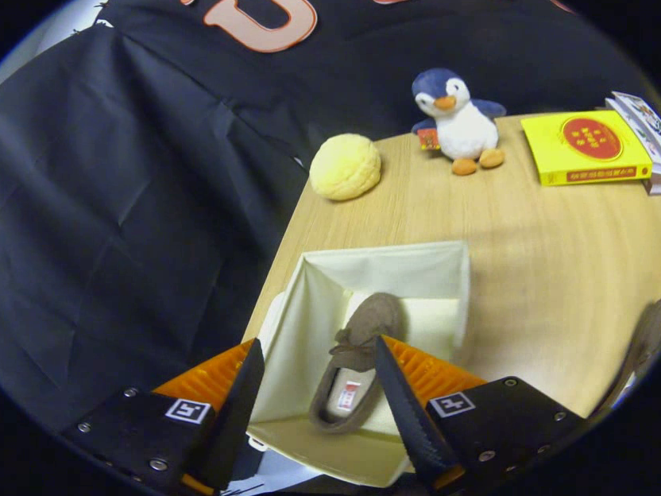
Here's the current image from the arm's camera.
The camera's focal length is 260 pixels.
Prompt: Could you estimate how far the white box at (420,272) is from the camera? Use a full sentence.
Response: The estimated depth of the white box at (420,272) from the camera is 25.7 centimetres.

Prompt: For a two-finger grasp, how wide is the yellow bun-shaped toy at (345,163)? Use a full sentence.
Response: The physical width of the yellow bun-shaped toy at (345,163) comes out to 14.2 centimetres.

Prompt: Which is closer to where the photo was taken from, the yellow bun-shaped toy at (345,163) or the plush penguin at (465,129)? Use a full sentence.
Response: In the comparison between the yellow bun-shaped toy at (345,163) and the plush penguin at (465,129), the closer to the camera is the plush penguin.

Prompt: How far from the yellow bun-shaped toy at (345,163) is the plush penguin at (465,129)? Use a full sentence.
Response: As the crow flies, the plush penguin at (465,129) to the yellow bun-shaped toy at (345,163) is 23.8 centimetres.

